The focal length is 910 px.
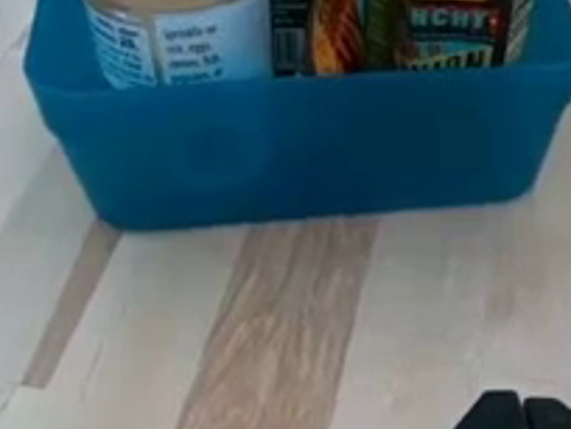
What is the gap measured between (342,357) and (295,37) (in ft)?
0.364

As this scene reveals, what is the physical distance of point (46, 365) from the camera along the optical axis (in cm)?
30.3

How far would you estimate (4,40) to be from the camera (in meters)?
0.435

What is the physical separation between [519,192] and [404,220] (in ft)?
0.150

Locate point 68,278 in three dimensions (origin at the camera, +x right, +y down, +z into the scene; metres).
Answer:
(-0.073, 0.023, 0.330)

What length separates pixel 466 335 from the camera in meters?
0.300

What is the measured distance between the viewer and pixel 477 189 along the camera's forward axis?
0.337 metres

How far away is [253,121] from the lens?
306 millimetres

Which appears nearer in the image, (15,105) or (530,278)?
(530,278)

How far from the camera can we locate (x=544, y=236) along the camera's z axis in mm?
330

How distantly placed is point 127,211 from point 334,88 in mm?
90

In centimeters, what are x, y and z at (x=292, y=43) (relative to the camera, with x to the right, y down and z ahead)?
(0.4, -5.8, 32.3)

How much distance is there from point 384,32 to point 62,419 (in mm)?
165

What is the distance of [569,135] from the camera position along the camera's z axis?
0.372m

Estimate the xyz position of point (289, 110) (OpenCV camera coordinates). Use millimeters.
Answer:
(3, -33, 304)

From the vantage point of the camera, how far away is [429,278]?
32.0cm

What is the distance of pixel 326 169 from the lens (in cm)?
32.5

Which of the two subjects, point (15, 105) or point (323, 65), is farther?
point (15, 105)

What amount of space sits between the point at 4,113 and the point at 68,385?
14.6cm
